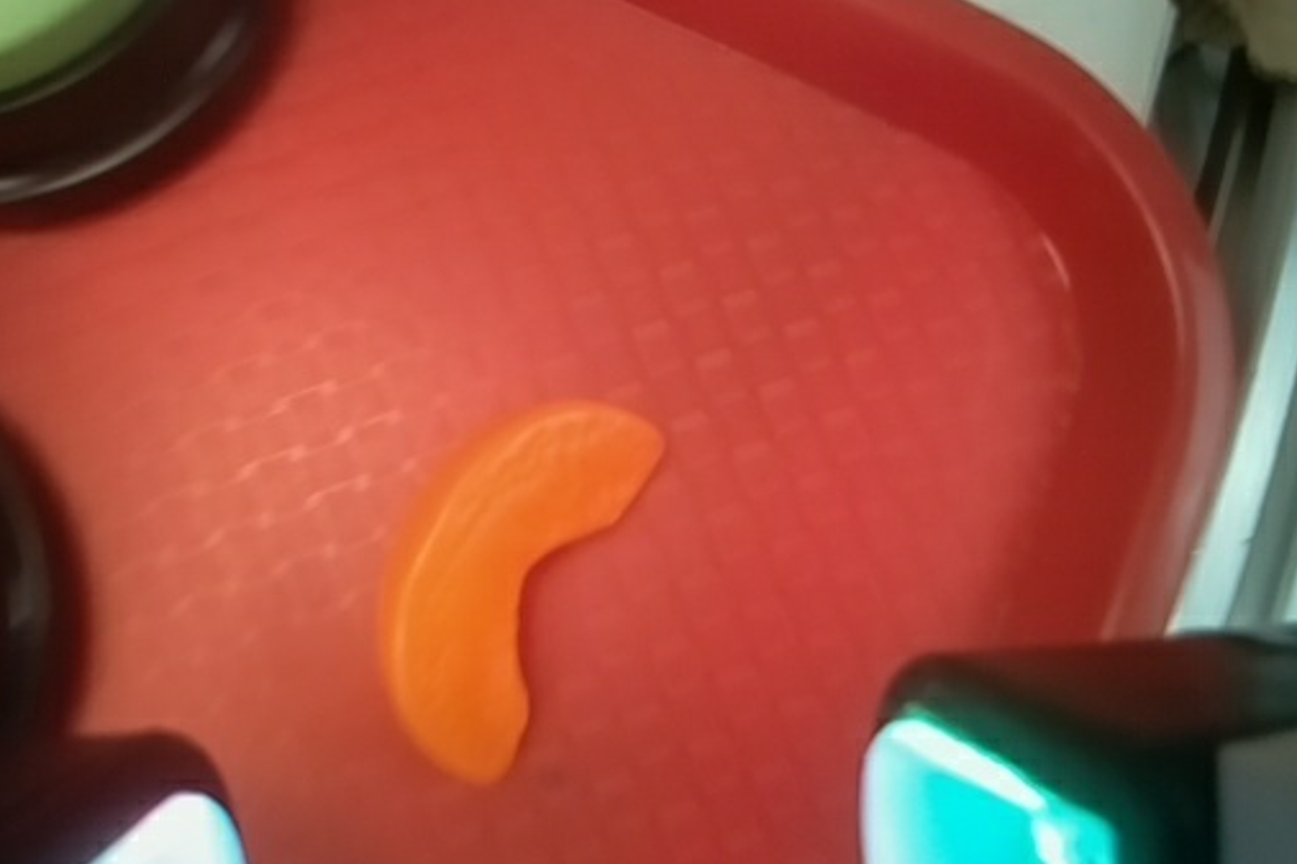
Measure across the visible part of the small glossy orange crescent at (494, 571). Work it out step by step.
Real span ~ 5.5 cm
Edge pixels: (412, 739), (579, 400)
Span in the image = sqrt((579 - 412)**2 + (739 - 400)**2) = 378 px
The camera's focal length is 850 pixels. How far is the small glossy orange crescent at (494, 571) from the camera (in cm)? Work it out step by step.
Depth = focal length * real span / span in the image = 850 * 5.5 / 378 = 12.4 cm
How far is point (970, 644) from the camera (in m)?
0.142
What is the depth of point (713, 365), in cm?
14.5
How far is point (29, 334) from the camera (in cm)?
13.8
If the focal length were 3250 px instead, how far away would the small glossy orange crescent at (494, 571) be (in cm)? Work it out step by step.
Depth = focal length * real span / span in the image = 3250 * 5.5 / 378 = 47.3 cm
